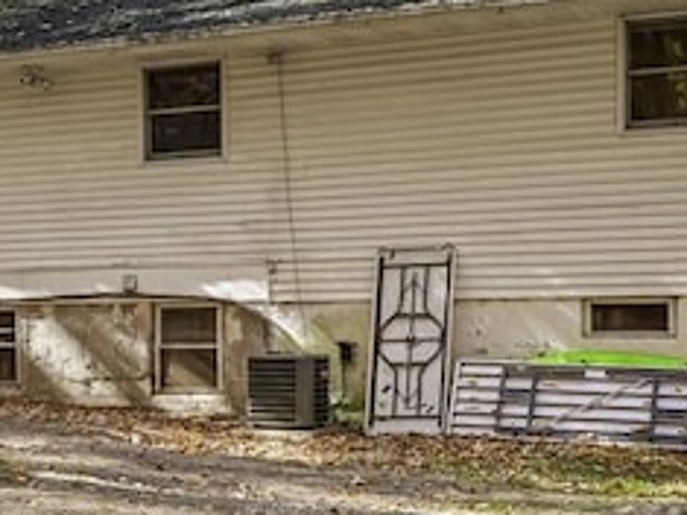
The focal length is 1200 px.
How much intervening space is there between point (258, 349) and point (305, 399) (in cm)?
110

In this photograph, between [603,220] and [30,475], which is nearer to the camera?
[30,475]

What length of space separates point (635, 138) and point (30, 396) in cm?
735

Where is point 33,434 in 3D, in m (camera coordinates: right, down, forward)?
(-2.88, 1.65, 10.82)

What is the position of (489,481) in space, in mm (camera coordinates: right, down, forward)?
(1183, 1849, 10005)

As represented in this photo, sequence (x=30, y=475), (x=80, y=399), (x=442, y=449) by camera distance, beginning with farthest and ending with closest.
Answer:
(x=80, y=399) → (x=442, y=449) → (x=30, y=475)

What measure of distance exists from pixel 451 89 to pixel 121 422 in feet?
16.2

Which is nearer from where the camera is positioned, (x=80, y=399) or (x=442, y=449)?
(x=442, y=449)

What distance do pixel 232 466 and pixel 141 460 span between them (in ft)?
2.53

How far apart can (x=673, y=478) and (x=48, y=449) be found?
17.6 ft

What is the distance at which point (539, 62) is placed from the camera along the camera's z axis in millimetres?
12615

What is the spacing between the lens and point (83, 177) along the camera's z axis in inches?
550

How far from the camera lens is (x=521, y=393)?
12.2m

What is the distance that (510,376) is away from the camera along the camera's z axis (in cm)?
1234

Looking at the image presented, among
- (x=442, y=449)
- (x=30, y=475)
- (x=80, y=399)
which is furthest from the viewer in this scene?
(x=80, y=399)

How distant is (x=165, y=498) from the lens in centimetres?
795

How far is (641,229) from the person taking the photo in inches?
482

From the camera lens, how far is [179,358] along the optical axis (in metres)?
13.7

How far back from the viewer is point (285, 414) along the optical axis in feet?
41.0

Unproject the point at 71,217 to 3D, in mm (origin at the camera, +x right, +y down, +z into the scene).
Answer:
(-3237, -473, 14006)

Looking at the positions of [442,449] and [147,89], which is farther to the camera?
[147,89]

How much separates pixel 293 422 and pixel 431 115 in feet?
11.6

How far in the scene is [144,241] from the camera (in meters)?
13.7
